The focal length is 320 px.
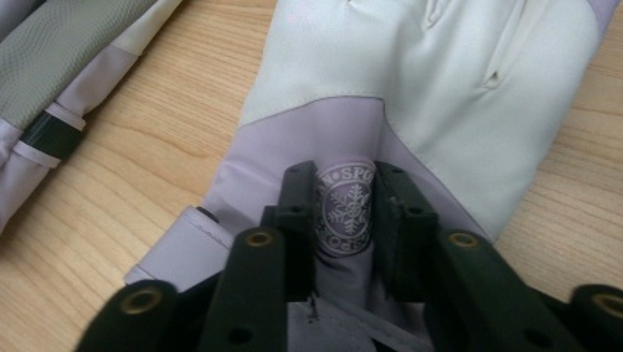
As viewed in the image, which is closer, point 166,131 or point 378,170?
point 378,170

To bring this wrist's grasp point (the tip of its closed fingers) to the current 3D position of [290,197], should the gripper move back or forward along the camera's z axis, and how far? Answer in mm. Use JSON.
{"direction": "back", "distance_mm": 31}

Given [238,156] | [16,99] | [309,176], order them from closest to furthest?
[309,176], [238,156], [16,99]

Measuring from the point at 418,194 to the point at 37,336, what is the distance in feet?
0.512

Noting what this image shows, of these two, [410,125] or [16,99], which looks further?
[16,99]

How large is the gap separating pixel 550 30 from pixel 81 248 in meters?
0.192

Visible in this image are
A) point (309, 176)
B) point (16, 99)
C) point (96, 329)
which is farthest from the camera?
point (16, 99)

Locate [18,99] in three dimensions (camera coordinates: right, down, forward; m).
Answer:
(-0.123, -0.032, 0.134)

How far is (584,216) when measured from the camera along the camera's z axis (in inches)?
4.30

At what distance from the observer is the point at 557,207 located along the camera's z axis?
112 mm

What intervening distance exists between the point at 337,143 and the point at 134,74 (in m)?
0.127

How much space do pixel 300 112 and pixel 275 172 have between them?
22 mm

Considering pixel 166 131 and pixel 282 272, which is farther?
pixel 166 131

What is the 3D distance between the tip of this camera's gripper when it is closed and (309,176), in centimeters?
2.2

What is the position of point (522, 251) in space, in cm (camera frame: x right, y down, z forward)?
(7.3, 2.6, 10.9)

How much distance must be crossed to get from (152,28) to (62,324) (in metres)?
0.139

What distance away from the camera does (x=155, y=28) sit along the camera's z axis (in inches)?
6.38

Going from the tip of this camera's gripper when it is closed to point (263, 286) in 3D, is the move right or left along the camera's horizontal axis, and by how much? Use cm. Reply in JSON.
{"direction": "left", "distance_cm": 1.7}

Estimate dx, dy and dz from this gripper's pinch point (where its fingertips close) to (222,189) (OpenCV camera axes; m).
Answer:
(-0.040, -0.002, 0.000)

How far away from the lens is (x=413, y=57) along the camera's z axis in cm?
10.4

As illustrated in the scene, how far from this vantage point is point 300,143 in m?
0.105

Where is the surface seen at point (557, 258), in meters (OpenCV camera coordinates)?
(0.083, 0.028, 0.106)

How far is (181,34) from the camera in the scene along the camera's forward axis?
0.169m

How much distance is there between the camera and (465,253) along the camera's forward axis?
0.065 metres

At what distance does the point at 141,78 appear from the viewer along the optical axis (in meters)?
0.163

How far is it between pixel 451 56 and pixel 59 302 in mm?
178

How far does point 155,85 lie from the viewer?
16.0 cm
